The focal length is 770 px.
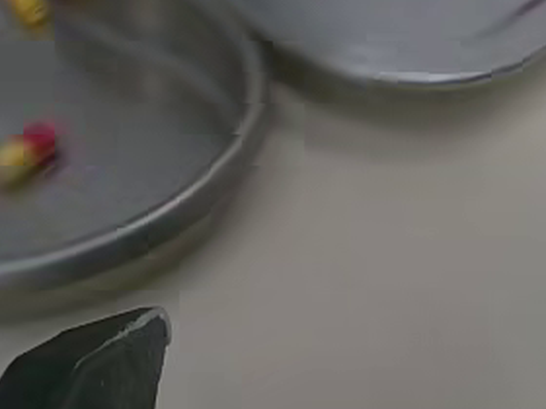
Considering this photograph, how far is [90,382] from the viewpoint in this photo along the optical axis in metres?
0.077

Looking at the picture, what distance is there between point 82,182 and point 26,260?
0.046 m

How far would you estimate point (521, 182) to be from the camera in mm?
198

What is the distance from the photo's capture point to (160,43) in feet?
0.702

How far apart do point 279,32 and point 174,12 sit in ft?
0.098

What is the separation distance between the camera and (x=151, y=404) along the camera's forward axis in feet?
0.321

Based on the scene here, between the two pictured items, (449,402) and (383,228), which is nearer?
(449,402)

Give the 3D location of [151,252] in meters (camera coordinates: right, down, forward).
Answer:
(-0.024, 0.010, 0.157)

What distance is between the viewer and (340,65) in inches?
7.51

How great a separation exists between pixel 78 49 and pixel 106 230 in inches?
3.46

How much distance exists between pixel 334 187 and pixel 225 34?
1.80 inches

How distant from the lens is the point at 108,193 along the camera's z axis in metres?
0.189

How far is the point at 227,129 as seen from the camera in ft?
0.659

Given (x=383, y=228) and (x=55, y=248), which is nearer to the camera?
(x=55, y=248)

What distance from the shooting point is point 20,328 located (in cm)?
16.8

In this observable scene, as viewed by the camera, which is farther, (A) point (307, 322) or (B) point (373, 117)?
(B) point (373, 117)

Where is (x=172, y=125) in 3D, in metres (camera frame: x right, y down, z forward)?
(-0.025, -0.020, 0.203)

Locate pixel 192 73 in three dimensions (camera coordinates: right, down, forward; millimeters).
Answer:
(-21, -34, 210)

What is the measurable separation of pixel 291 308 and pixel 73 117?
0.263ft

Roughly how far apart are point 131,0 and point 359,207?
0.083 metres

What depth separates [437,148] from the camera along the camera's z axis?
0.670 ft
